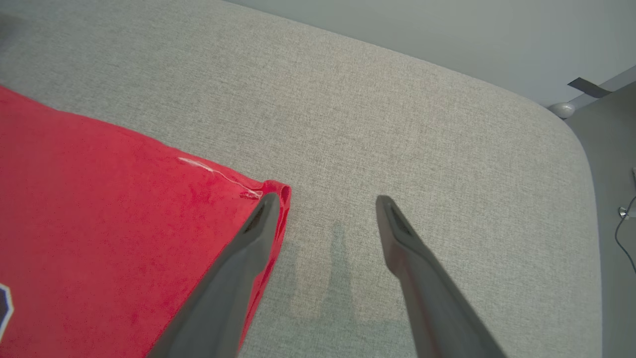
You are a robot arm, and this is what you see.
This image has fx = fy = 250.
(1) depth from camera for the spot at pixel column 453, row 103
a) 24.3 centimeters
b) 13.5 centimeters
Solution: a
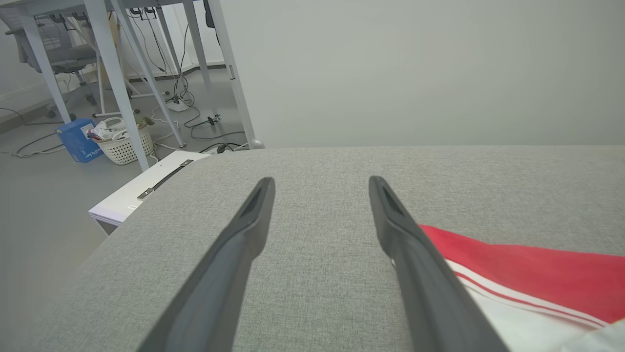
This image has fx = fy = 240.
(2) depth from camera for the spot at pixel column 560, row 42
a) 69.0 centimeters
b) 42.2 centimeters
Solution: b
